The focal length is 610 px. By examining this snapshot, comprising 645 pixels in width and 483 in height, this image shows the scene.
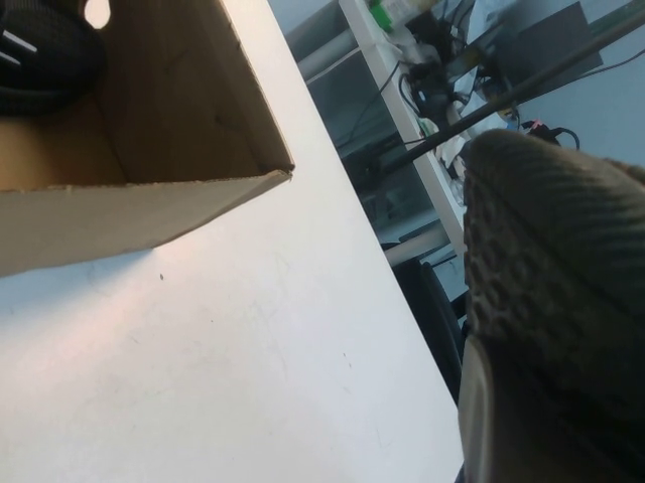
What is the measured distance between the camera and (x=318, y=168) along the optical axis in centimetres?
74.3

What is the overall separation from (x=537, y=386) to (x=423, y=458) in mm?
616

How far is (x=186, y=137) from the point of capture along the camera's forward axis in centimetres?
41.5

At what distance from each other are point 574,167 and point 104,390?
1.058 feet

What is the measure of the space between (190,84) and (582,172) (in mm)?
352

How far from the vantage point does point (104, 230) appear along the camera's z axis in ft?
1.034

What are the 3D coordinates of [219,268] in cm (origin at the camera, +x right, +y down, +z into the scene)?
(-8.1, 1.0, 49.5)

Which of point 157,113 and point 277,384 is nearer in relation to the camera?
point 157,113

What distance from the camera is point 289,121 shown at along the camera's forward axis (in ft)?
2.386

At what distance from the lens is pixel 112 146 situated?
17.46 inches

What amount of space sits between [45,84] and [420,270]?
3.448 ft

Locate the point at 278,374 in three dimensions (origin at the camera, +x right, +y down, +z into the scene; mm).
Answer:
(-33, 98, 502)

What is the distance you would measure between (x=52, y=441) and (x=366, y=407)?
1.118ft

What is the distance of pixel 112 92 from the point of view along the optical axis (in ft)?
1.436

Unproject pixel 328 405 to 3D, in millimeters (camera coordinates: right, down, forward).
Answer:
(8, 133, 544)

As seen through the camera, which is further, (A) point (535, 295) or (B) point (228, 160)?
(B) point (228, 160)

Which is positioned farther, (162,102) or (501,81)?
(501,81)

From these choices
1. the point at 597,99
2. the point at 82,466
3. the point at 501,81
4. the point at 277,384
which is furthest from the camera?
the point at 597,99

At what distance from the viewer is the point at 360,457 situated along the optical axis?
21.80 inches

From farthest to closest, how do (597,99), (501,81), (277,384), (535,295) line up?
(597,99)
(501,81)
(277,384)
(535,295)

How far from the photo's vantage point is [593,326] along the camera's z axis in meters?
0.080

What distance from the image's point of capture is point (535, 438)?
0.067m

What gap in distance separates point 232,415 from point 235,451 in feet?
0.083
